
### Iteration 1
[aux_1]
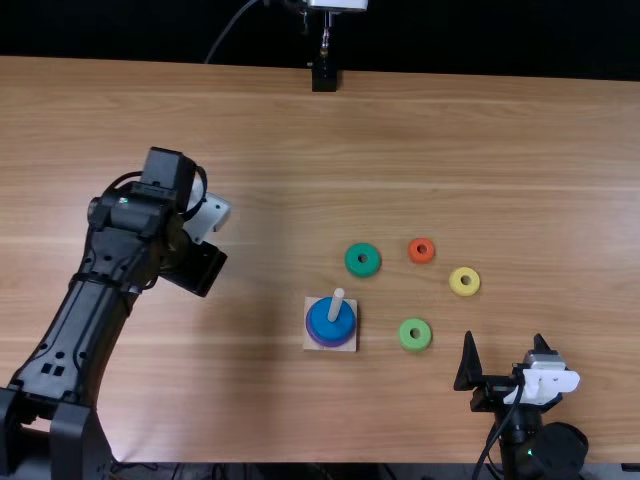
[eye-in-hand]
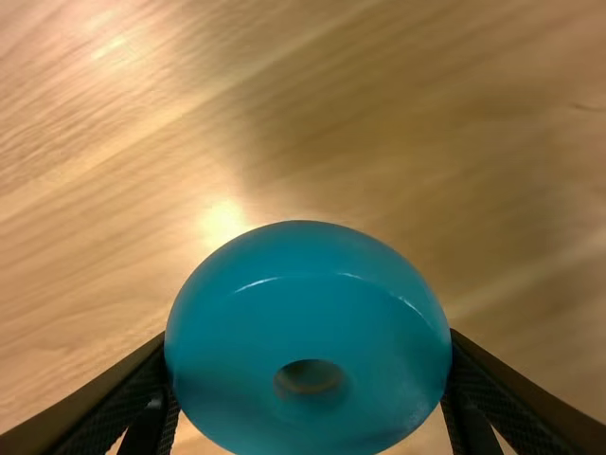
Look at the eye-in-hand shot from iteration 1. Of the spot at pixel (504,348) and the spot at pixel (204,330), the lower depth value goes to the spot at pixel (204,330).

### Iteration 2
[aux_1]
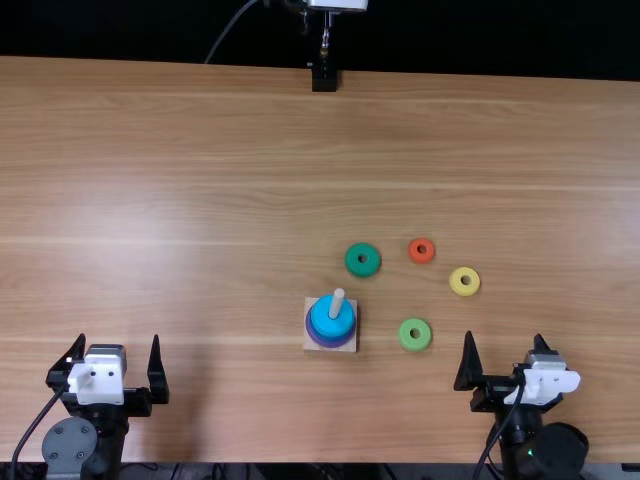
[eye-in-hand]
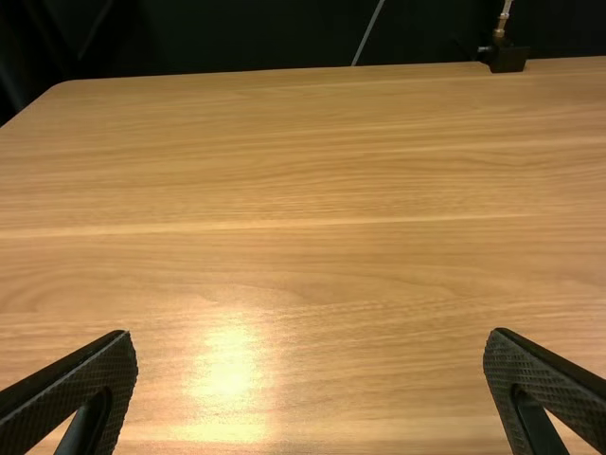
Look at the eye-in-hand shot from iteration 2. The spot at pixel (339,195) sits 13.3 in from the camera.
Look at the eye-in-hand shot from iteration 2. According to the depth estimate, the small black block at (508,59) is 20.3 in from the camera.
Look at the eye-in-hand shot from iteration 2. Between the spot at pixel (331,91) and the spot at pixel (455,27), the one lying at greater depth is the spot at pixel (455,27).
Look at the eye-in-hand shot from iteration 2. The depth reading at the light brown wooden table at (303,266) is 10.9 in.
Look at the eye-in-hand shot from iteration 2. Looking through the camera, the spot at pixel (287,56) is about 23.9 in away.
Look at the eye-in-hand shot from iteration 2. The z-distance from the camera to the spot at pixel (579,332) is 9.0 in.
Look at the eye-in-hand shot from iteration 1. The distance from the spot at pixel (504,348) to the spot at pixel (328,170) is 6.0 in.
